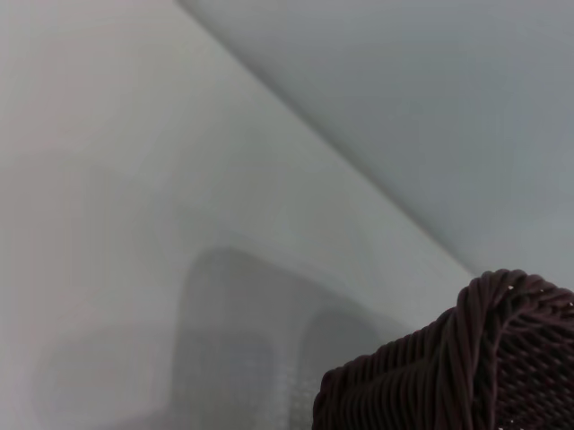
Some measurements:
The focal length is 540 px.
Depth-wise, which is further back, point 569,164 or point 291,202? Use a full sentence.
For point 569,164 versus point 291,202, the deeper object is point 569,164.

